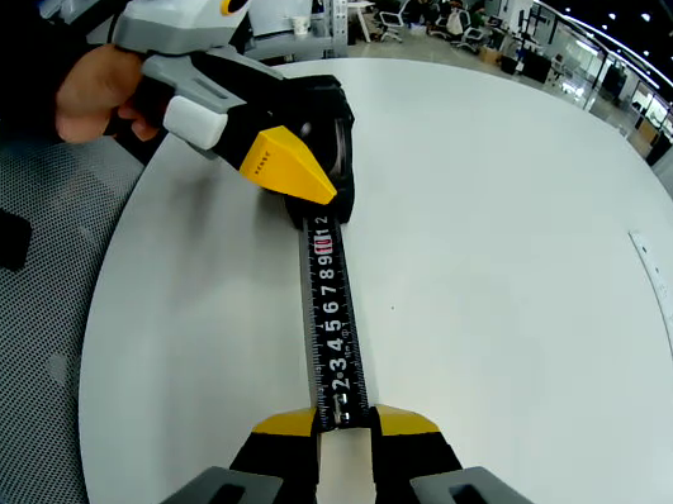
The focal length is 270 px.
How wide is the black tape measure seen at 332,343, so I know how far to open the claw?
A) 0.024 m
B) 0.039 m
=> A) 0.024 m
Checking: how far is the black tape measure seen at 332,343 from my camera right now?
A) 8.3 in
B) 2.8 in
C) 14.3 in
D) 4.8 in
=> D) 4.8 in
